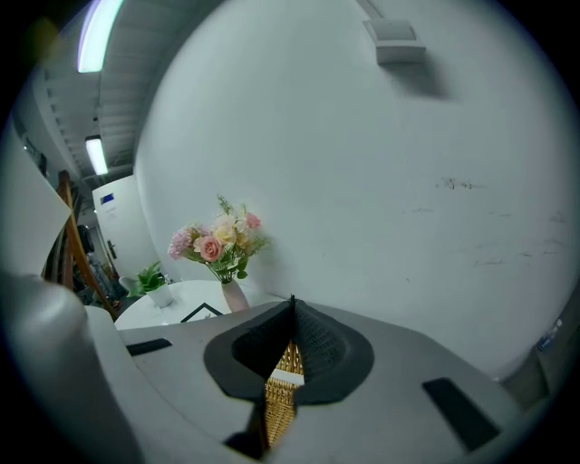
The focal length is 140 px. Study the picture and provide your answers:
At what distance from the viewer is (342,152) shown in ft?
0.747

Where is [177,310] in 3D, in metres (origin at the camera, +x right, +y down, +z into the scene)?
(-0.475, 0.323, 0.416)

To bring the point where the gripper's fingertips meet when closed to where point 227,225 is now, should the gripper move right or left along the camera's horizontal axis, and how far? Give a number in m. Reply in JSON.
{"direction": "left", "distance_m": 0.127}

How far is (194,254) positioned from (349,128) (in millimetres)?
419

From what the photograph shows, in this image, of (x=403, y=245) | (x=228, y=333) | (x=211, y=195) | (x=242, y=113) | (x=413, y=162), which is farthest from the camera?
(x=211, y=195)

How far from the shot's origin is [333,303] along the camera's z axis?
348 millimetres

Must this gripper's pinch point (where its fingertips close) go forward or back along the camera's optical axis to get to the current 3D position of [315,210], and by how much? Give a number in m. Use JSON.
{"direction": "forward", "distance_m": 0.184}

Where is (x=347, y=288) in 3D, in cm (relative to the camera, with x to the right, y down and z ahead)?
(13.6, 14.1, 31.3)

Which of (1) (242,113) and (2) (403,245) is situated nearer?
(2) (403,245)

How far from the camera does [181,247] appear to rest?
9.80 inches

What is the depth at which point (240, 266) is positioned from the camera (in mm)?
337

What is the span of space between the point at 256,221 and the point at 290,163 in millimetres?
156

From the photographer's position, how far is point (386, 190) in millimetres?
214

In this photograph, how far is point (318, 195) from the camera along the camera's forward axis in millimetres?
277

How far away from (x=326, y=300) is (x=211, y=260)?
0.310m

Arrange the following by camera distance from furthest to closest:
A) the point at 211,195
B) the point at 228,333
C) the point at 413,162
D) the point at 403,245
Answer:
the point at 211,195 > the point at 403,245 > the point at 413,162 > the point at 228,333

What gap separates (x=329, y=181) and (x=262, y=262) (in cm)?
31.1

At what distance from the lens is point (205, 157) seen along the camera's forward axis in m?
0.402

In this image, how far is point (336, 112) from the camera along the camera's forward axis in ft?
0.668

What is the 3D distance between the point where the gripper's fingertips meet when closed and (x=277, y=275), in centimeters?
32.0

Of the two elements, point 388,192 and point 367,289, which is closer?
point 388,192

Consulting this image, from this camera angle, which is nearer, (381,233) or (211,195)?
(381,233)

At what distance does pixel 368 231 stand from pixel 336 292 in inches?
7.13

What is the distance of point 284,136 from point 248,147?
0.107 meters

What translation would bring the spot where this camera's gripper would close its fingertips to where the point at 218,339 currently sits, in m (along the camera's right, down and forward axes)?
(-0.031, 0.002, -0.052)

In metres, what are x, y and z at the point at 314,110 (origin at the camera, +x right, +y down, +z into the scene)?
(0.042, -0.244, 0.219)

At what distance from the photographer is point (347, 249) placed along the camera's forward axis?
284 mm
